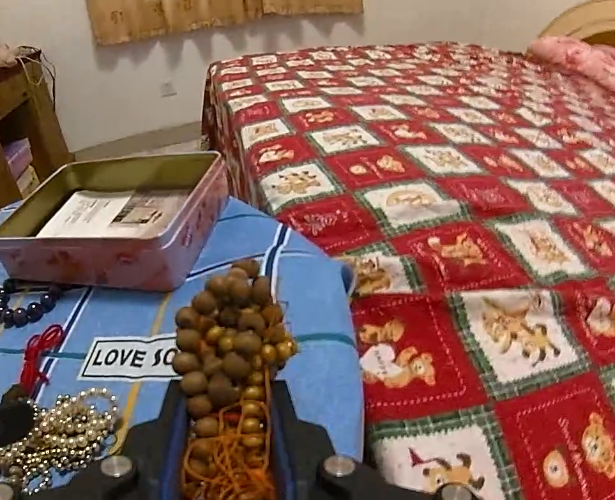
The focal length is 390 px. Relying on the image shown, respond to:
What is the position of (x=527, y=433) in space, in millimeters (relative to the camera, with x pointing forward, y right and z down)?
(186, 136, 99)

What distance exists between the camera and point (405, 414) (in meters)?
0.206

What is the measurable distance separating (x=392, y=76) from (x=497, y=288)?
2.553 ft

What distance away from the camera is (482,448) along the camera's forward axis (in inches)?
7.28

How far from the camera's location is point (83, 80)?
1765 millimetres

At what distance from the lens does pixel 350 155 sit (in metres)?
0.472

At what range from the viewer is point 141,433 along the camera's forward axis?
0.077 meters

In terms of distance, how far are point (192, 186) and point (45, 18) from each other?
79.52 inches

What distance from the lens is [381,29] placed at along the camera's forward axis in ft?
6.829

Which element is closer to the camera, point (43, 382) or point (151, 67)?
point (43, 382)

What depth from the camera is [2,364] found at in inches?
8.69

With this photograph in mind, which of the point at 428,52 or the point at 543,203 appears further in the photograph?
the point at 428,52

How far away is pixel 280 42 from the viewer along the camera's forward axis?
200.8cm

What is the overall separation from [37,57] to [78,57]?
23.1 centimetres

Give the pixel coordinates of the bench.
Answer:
[299, 387]

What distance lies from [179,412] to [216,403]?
0.011 metres

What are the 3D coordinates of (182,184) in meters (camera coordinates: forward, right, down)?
(0.388, -0.126, -0.069)

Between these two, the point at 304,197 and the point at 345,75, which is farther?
the point at 345,75
